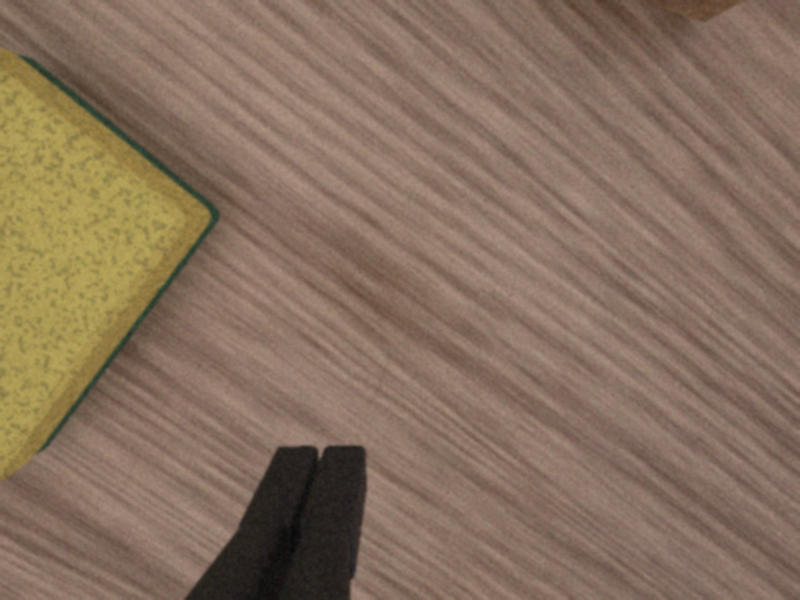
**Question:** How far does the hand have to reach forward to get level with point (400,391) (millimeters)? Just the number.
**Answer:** 45

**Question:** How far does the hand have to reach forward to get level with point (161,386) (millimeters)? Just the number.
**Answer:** 45

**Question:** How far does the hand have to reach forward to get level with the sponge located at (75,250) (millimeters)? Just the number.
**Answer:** 19

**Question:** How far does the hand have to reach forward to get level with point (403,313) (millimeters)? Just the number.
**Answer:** 45

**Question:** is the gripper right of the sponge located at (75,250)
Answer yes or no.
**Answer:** yes

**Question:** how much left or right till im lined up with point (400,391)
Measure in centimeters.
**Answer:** right: 1.7

